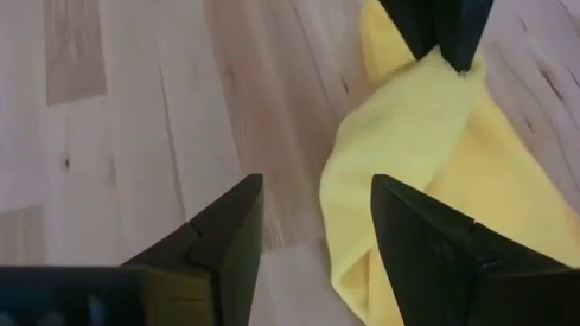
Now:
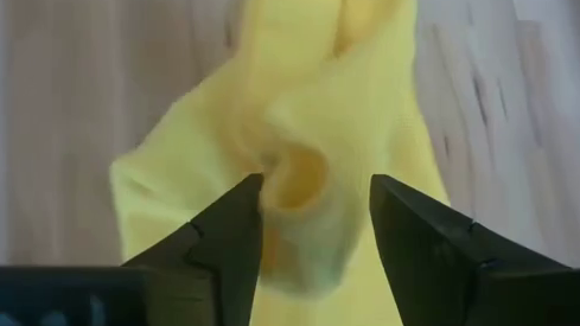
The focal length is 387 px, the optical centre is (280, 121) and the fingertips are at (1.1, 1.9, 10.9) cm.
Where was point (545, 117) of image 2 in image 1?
out of view
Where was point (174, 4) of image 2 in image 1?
[312, 84]
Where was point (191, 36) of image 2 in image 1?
[326, 99]
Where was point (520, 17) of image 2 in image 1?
[573, 12]
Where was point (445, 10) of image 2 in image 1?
[499, 27]
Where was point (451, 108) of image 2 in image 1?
[525, 96]
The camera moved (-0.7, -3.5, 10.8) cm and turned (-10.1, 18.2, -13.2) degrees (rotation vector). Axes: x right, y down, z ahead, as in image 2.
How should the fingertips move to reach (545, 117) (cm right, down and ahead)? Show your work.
Same point in image 1: out of view, so can't triangulate
Depth: about 26.6 cm
Right of the camera: about 18.4 cm
Down from the camera: about -0.3 cm
From the fingertips = (right, down, depth) - fingertips = (18.4, -0.3, 26.6) - (1.1, 1.9, 10.9) = (17.3, -2.2, 15.7) cm
Would the fingertips close on that exact spot? no
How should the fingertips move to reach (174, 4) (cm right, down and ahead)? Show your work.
Same point in image 1: (312, 84)
Lens distortion: small
Without the rotation = (312, 84) rotated by (10.1, -18.2, 13.2) degrees = (204, 6)
Parallax in x = 204 - 174 = 30 px
Pixels from centre = 204 - 280 = -76 px
Depth = (focal length * move right - pixels from centre * move ahead) / parallax = (387 * (-0.7) - (-76) * 10.8) / 30 = (-270.9 - (-820.8)) / 30 = 549.9 / 30 = 18.3 cm
Right of the camera = (x - centre x) * depth / focal length = (174 - 280) * 18.3 / 387 = -5.0 cm
Down from the camera = (y - centre y) * depth / focal length = (4 - 121) * 18.3 / 387 = -5.5 cm
From the fingertips = (right, down, depth) - fingertips = (-5.0, -5.5, 18.3) - (1.1, 1.9, 10.9) = (-6.1, -7.4, 7.4) cm
Would the fingertips close on that exact spot? no
